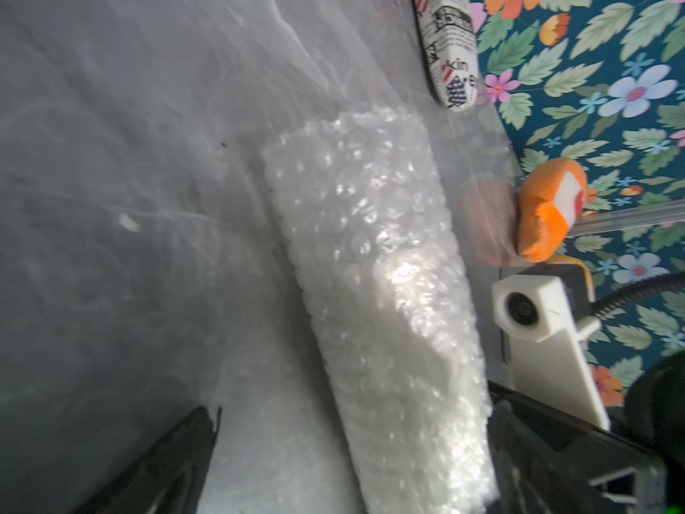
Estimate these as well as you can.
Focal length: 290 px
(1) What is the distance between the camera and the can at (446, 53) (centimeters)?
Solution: 25.2 centimeters.
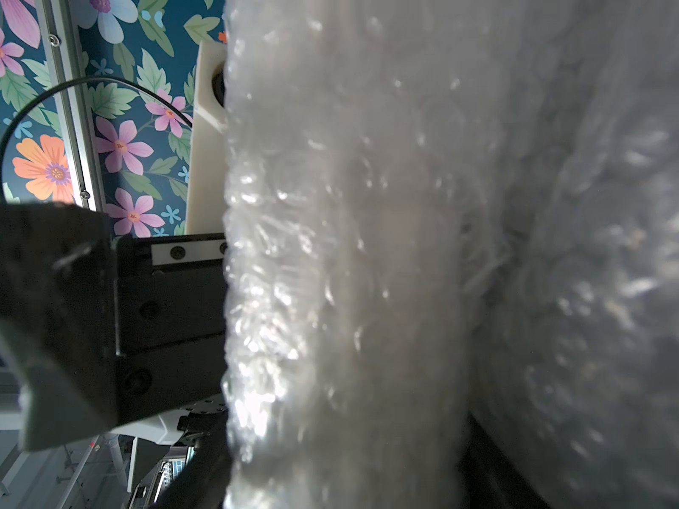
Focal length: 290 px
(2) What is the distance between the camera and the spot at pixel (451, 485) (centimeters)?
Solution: 7.2 centimeters.
